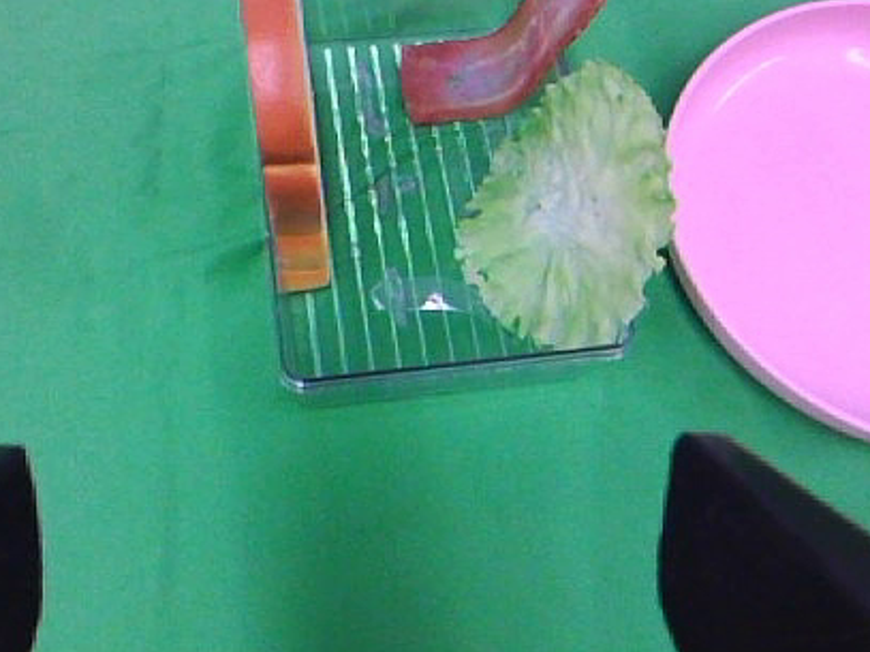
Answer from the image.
Seen in this image, does the lettuce lie right or left of the gripper?
A: left
B: right
B
Please indicate whether the robot's gripper is to the left or right of the bacon strip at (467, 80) in the image.
A: right
B: left
B
From the lettuce, is the bacon strip down or up in the frame?
A: up
B: down
A
